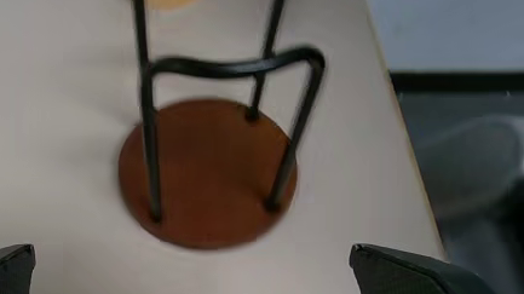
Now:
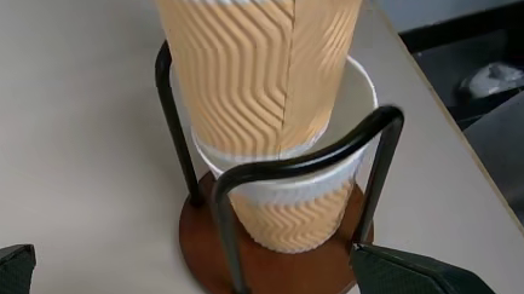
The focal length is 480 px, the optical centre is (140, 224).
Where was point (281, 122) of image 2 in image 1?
moved
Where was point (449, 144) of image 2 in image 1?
[394, 135]
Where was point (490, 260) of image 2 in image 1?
[400, 239]
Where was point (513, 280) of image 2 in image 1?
hidden
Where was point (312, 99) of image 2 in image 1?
moved
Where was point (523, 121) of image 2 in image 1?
[465, 149]
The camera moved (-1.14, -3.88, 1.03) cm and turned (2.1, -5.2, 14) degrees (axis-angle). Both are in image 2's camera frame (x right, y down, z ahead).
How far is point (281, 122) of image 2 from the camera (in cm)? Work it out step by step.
In image 1: it moved, so can't triangulate
Depth by eye ≈ 15.9 cm
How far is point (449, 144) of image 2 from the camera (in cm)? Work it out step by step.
In image 1: (394, 135)
Lens distortion: small
Without the rotation = (394, 135) rotated by (-2.1, 5.2, -14) degrees = (421, 82)
Shift in y = 82 - 144 = -62 px
Pixels from centre = 82 - 224 = -142 px
Depth = (focal length × move down - pixels from centre × move ahead) / shift = (480 × (-3.88) - (-142) × 1.03) / (-62) = (-1862.4 - (-146.26)) / (-62) = -1716.14 / (-62) = 27.7 cm
